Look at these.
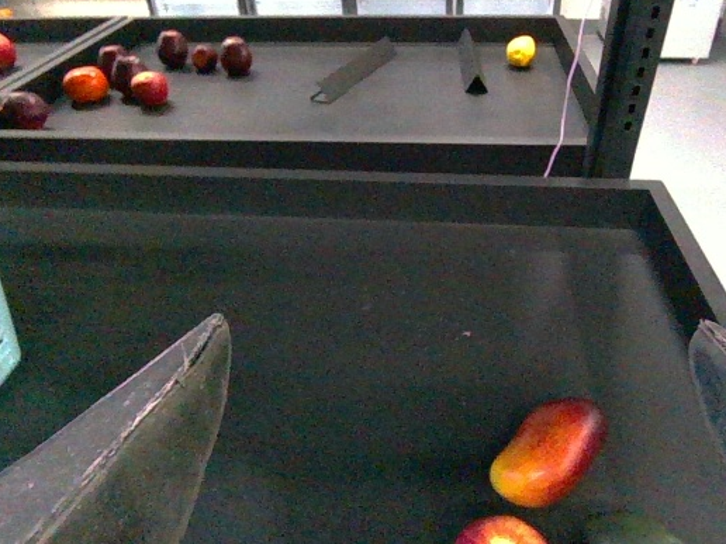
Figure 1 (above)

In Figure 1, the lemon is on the right.
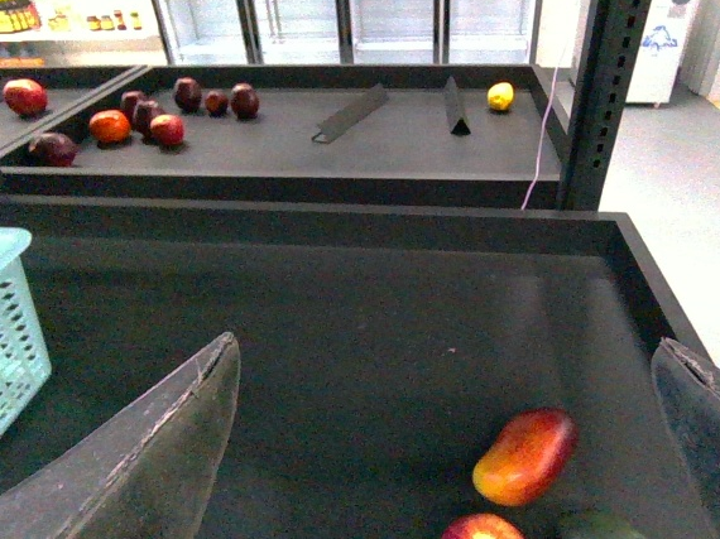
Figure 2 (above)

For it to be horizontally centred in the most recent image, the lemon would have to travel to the left.
